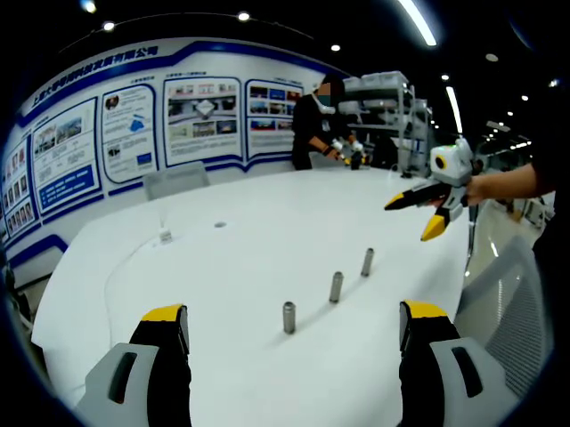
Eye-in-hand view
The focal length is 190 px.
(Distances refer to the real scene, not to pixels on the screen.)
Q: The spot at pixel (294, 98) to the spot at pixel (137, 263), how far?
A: 2.78 m or so.
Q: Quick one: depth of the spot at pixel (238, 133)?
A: The spot at pixel (238, 133) sits about 2.09 m away.
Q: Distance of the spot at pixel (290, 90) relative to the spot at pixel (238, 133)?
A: About 1.05 m.
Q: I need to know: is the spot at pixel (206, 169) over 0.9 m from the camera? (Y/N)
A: Y
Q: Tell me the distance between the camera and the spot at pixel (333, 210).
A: Around 0.64 m.
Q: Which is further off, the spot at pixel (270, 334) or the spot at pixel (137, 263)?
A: The spot at pixel (137, 263) is further away.
